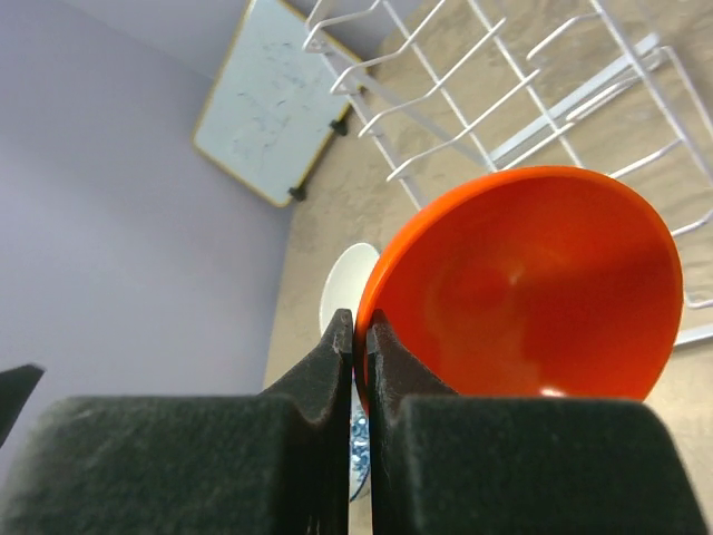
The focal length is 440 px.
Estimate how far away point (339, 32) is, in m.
0.704
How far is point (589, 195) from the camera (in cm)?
13.9
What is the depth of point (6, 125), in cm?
64.9
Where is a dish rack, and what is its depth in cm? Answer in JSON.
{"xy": [506, 156], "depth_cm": 38.9}
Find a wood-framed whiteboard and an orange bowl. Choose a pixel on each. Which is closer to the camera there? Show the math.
Wood-framed whiteboard: pixel (271, 108), depth ~ 73.8 cm
Orange bowl: pixel (533, 283), depth ~ 17.2 cm
Depths: 17.2 < 73.8
Closer to the camera: orange bowl
